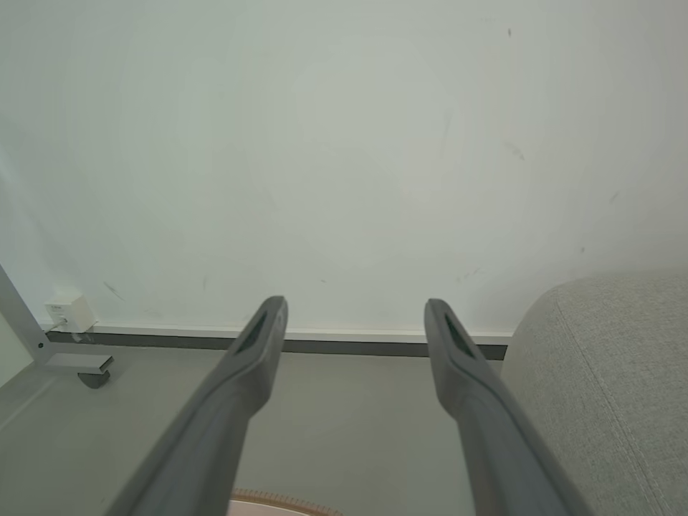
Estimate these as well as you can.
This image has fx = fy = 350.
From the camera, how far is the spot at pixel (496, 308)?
Its depth is about 67.1 cm.
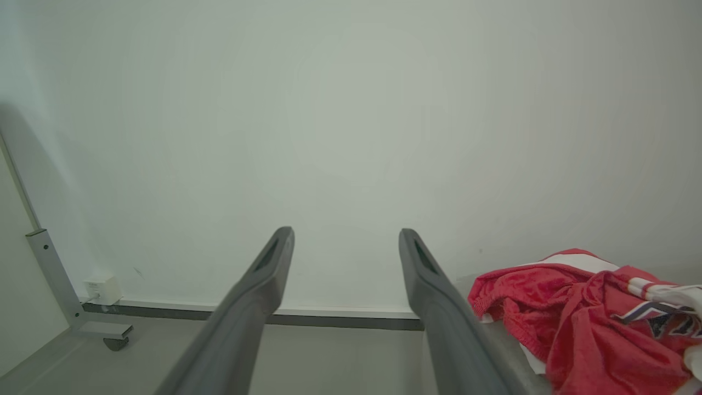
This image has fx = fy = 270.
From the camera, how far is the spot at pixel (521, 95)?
Its depth is about 53.8 cm.
